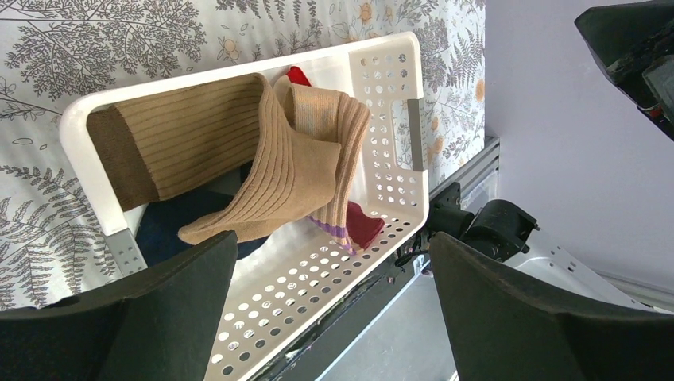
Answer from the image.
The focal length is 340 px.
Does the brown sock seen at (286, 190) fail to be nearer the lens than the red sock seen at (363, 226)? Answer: no
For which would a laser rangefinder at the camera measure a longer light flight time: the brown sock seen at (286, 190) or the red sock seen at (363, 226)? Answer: the red sock
